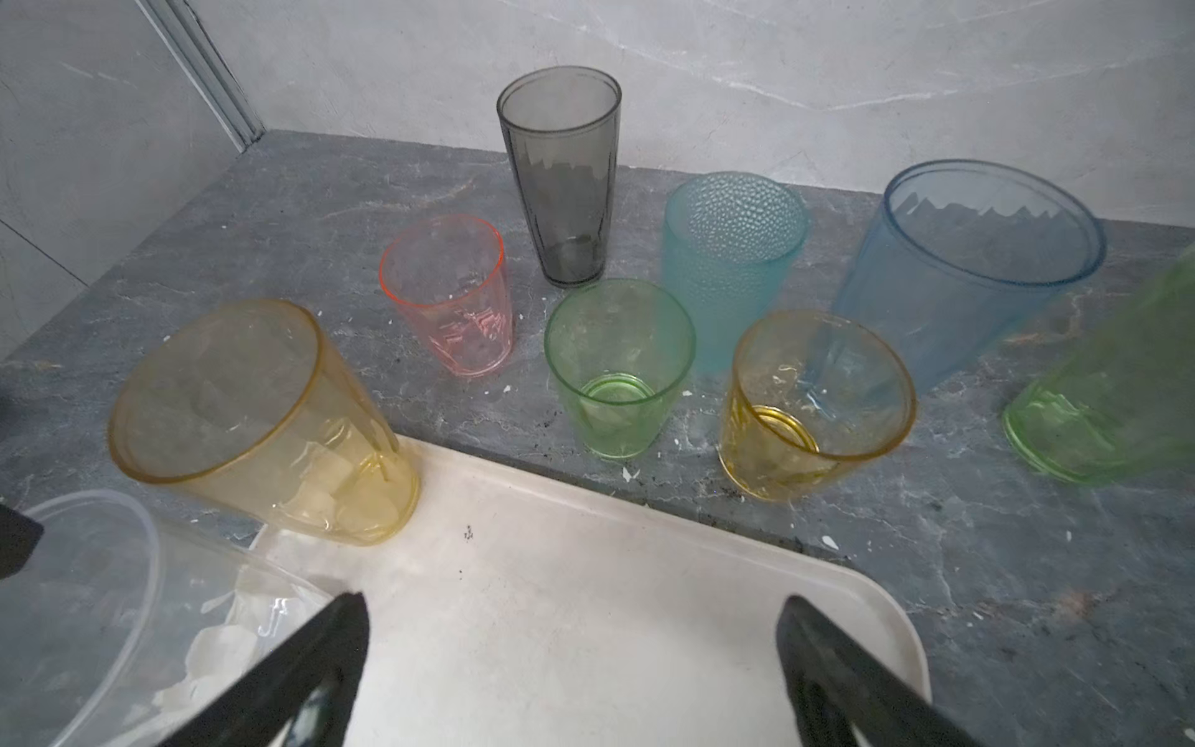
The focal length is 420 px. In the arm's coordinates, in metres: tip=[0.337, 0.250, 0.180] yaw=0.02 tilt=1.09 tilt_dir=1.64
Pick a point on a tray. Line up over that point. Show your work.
Tray: pixel (574, 618)
Where the gripper would land: (600, 665)
Error right in the picture ≈ -0.015 m
Error up in the picture ≈ 0.021 m
Picture right, in the arm's axes = (cos(yaw), sin(yaw)) = (cos(0.02), sin(0.02)) = (1.000, 0.020)
Picture up, in the arm's axes = (-sin(yaw), cos(yaw)) = (-0.020, 1.000)
Move = error right * picture right + error up * picture up = -0.015 * (1.000, 0.020) + 0.021 * (-0.020, 1.000) = (-0.015, 0.021) m
Goal = tip + move = (0.337, 0.250) + (-0.015, 0.021) = (0.322, 0.271) m
Distance to move = sqrt((-0.015)^2 + 0.021^2) = 0.026 m
Lined up to begin with (within 0.02 m)? 0.026 >= 0.02, so no
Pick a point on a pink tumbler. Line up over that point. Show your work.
Pink tumbler: pixel (467, 333)
Where the gripper would land: (600, 665)
Error right in the picture ≈ -0.085 m
Error up in the picture ≈ 0.171 m
Picture right, in the arm's axes = (cos(yaw), sin(yaw)) = (cos(0.02), sin(0.02)) = (1.000, 0.020)
Picture up, in the arm's axes = (-sin(yaw), cos(yaw)) = (-0.020, 1.000)
Move = error right * picture right + error up * picture up = -0.085 * (1.000, 0.020) + 0.171 * (-0.020, 1.000) = (-0.088, 0.169) m
Goal = tip + move = (0.337, 0.250) + (-0.088, 0.169) = (0.249, 0.419) m
Distance to move = sqrt((-0.088)^2 + 0.169^2) = 0.191 m
Lined up to begin with (within 0.02 m)? 0.191 >= 0.02, so no
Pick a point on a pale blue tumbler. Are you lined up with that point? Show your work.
Pale blue tumbler: pixel (981, 239)
Where the gripper would land: (600, 665)
Error right in the picture ≈ 0.204 m
Error up in the picture ≈ 0.168 m
Picture right, in the arm's axes = (cos(yaw), sin(yaw)) = (cos(0.02), sin(0.02)) = (1.000, 0.020)
Picture up, in the arm's axes = (-sin(yaw), cos(yaw)) = (-0.020, 1.000)
Move = error right * picture right + error up * picture up = 0.204 * (1.000, 0.020) + 0.168 * (-0.020, 1.000) = (0.201, 0.172) m
Goal = tip + move = (0.337, 0.250) + (0.201, 0.172) = (0.538, 0.422) m
Distance to move = sqrt(0.201^2 + 0.172^2) = 0.265 m
Lined up (within 0.02 m)? 0.265 >= 0.02, so no
